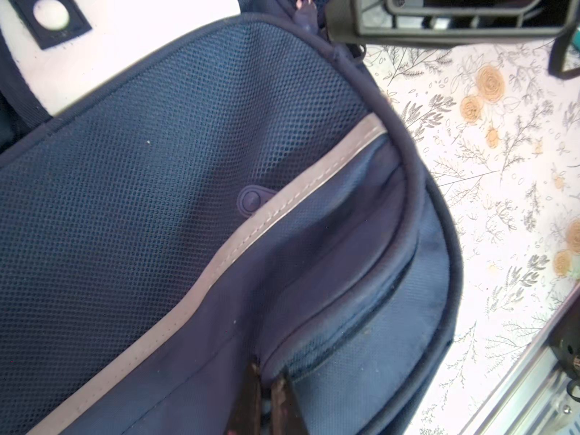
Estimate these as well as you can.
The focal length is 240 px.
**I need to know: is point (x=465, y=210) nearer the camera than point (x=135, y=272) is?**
No

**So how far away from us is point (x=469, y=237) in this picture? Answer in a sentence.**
Measured from the camera, point (x=469, y=237) is 27.5 cm away.

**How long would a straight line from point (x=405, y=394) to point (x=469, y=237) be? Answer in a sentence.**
In the real scene, point (x=405, y=394) and point (x=469, y=237) are separated by 23.1 cm, point to point.

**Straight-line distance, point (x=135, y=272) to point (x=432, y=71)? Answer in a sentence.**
The distance from point (x=135, y=272) to point (x=432, y=71) is 32.0 cm.

